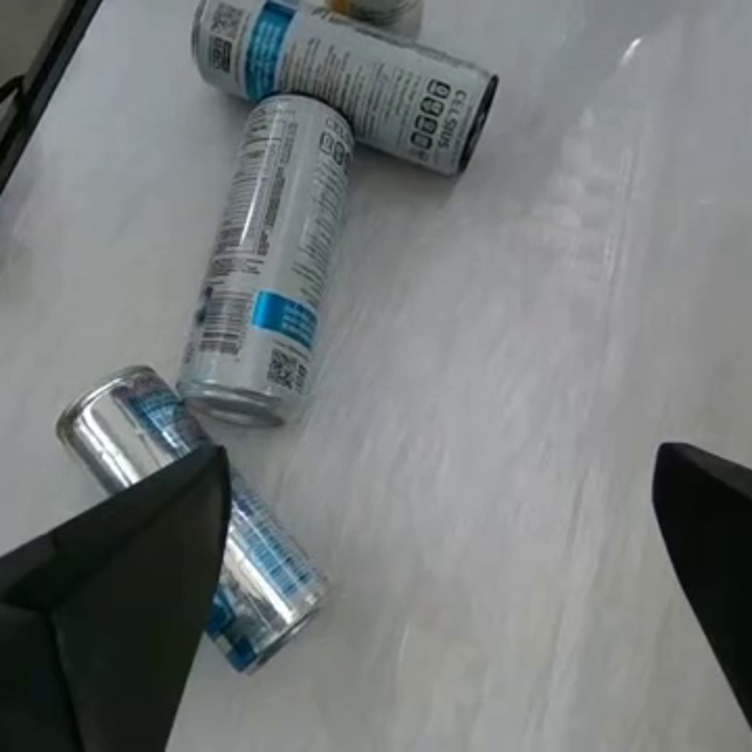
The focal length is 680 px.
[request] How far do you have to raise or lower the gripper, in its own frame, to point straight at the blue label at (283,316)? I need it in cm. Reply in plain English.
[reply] The up/down move of the end effector in its own frame that lines it up with the blue label at (283,316) is 2.6cm down.
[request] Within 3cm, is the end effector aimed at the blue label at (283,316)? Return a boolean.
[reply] false
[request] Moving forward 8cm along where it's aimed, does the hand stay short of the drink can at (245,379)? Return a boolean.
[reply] true
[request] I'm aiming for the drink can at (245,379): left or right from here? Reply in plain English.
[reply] From the hand's current position, the drink can at (245,379) is to the left.
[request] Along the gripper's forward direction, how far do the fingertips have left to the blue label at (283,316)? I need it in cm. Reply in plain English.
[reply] The fingertips would come level with the blue label at (283,316) after a forward move of 19.7cm.
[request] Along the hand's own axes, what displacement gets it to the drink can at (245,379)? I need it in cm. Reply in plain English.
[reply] Measured from the fingertips in the gripper's frame, the drink can at (245,379) lies 6.6cm left, 4.8cm down and 17.8cm forward.
